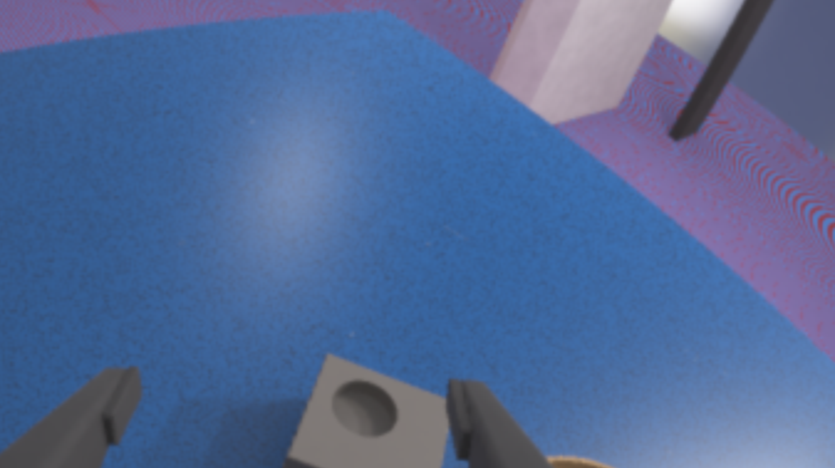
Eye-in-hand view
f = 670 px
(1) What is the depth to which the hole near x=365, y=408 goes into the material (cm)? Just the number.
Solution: 0.9
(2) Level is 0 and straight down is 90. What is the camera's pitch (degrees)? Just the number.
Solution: 35
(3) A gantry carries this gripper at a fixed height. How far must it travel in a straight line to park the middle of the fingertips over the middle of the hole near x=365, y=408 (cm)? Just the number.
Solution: 10.3
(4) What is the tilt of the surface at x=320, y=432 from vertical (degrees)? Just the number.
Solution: 90
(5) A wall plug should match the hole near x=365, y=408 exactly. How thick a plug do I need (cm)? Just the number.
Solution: 3.0
